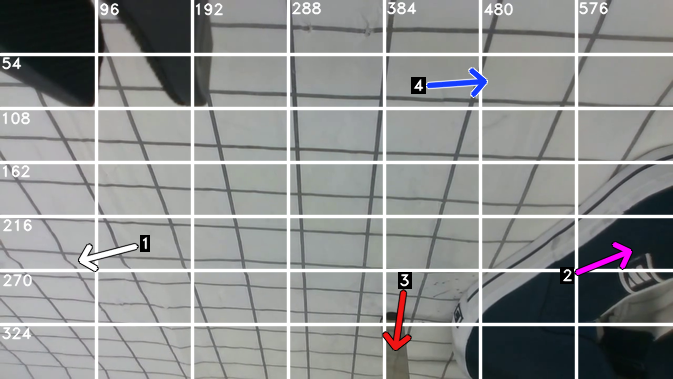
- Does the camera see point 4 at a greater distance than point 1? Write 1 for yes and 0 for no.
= 0
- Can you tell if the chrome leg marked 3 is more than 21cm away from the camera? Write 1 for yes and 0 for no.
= 1
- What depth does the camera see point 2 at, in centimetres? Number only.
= 32
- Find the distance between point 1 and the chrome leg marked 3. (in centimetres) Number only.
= 29
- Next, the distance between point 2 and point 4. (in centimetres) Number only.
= 16
